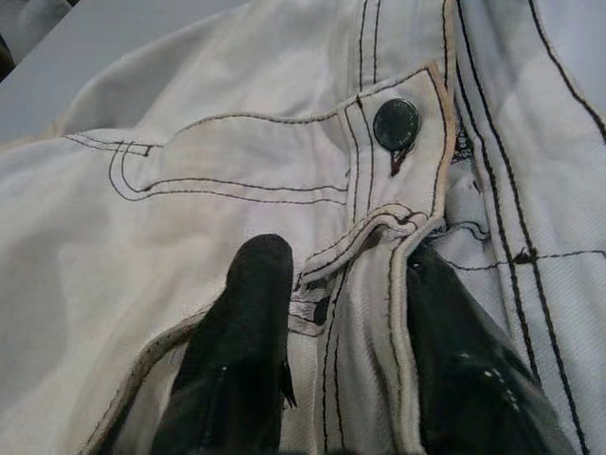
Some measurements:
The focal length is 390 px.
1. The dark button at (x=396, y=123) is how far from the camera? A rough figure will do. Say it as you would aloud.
Eleven centimetres
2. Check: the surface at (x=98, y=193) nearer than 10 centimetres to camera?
No
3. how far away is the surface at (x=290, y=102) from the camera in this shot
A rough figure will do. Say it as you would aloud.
Fourteen centimetres
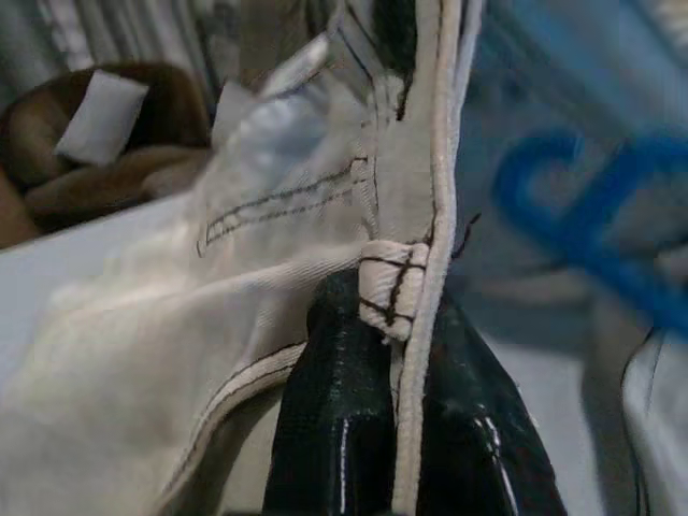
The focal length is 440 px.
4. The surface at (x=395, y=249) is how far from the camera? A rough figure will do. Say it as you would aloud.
Seven centimetres
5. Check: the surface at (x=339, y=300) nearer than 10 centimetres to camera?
Yes
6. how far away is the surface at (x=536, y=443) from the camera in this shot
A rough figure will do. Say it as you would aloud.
Six centimetres
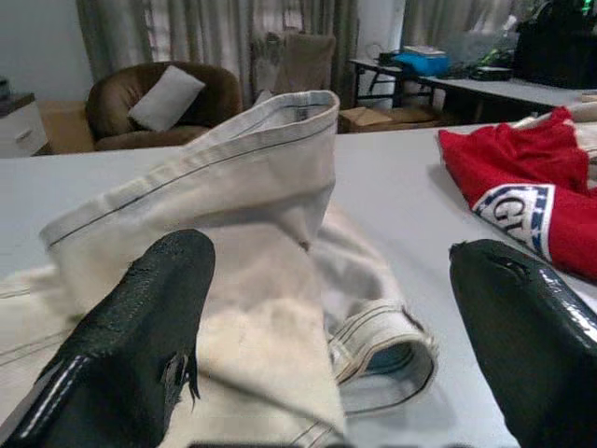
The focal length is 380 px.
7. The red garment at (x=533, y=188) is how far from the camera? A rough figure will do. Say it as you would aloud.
Forty-six centimetres
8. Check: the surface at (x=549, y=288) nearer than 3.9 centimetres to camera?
No
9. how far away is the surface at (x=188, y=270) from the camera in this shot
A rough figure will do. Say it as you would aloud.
Eight centimetres
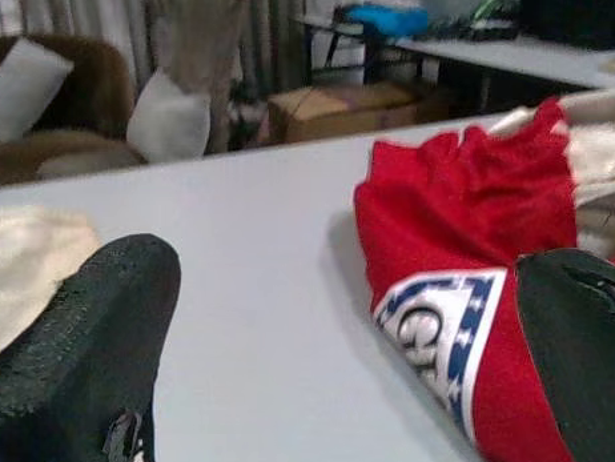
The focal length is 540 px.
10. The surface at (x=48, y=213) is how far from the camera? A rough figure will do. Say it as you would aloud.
Forty-seven centimetres
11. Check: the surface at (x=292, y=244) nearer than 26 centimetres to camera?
No
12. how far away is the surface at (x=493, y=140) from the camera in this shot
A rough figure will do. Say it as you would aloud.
Sixty-one centimetres
